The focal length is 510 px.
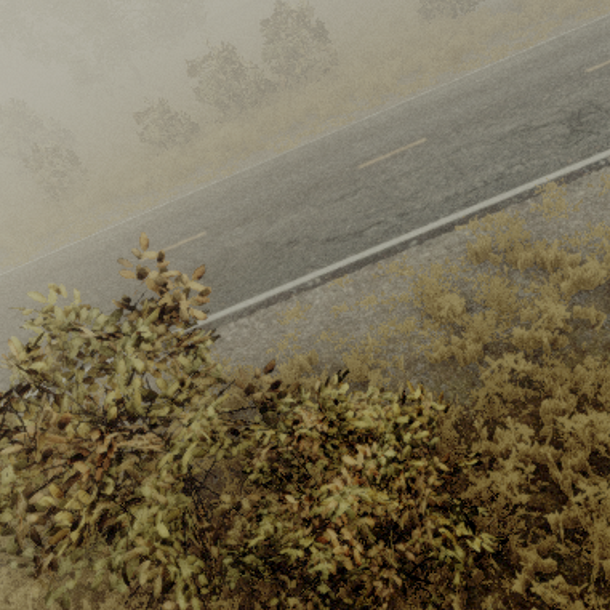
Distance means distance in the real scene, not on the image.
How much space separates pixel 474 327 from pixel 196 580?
474 centimetres

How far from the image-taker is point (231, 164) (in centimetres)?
1727

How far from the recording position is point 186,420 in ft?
15.0

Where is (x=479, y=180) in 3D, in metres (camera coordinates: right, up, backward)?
(3.49, 2.46, -10.44)

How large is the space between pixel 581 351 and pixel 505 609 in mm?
3489

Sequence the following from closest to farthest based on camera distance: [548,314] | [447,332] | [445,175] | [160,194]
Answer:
[548,314] < [447,332] < [445,175] < [160,194]

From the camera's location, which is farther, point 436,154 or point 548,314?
point 436,154

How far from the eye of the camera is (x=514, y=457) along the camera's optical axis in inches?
220

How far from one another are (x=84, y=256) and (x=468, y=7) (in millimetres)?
18183

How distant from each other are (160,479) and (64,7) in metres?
34.2

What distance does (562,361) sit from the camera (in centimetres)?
668

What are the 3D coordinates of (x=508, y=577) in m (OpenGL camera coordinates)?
(2.01, -2.70, -4.90)

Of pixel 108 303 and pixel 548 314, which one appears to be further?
pixel 108 303

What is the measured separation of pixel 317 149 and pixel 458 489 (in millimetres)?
11403

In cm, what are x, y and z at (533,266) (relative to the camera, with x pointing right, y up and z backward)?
(362, 58, -816)

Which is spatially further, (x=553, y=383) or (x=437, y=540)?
(x=553, y=383)

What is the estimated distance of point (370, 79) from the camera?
57.2 feet

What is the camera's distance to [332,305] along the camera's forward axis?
9.15 metres

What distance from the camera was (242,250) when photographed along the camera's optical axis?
11.4 meters

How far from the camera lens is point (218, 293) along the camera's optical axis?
10401mm

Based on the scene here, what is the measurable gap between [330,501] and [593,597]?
286 cm

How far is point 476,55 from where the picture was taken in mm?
17453

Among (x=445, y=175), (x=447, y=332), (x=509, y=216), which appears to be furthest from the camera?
(x=445, y=175)
